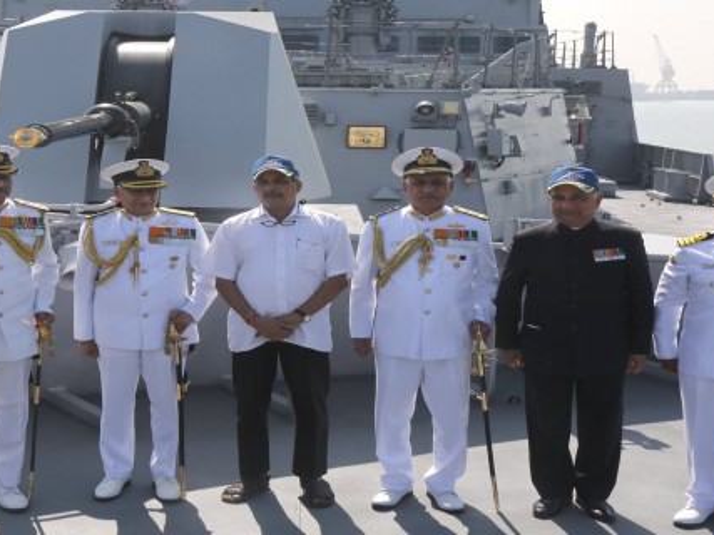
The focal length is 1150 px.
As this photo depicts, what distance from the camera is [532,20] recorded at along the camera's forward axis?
50.0ft

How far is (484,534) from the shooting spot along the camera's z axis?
4.01 metres

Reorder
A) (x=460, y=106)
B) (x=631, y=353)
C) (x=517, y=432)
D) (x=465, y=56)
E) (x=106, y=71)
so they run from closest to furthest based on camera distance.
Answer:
(x=631, y=353)
(x=517, y=432)
(x=106, y=71)
(x=460, y=106)
(x=465, y=56)

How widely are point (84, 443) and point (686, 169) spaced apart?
588 inches

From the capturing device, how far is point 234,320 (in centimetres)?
426

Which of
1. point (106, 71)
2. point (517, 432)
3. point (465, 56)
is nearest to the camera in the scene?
point (517, 432)

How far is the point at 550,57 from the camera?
11798 mm

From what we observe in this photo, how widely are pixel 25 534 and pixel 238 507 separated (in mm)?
764

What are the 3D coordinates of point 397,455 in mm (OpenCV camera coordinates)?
(150, 705, 4317)

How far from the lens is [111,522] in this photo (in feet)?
13.4

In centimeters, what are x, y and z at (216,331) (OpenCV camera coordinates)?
(-71, 33, 580)

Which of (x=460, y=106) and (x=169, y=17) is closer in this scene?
(x=169, y=17)

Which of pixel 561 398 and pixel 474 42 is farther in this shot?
pixel 474 42

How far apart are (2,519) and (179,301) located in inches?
39.8

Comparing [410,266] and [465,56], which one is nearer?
[410,266]

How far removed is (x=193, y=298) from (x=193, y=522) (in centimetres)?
83

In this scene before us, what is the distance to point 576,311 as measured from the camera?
401 centimetres

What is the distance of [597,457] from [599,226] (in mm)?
835

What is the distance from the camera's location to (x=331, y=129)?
9037 millimetres

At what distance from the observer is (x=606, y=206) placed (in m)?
16.0

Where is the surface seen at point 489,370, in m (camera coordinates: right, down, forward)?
(0.65, 0.51, 5.72)

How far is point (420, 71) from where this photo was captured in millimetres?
10414

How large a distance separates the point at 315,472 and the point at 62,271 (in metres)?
1.49
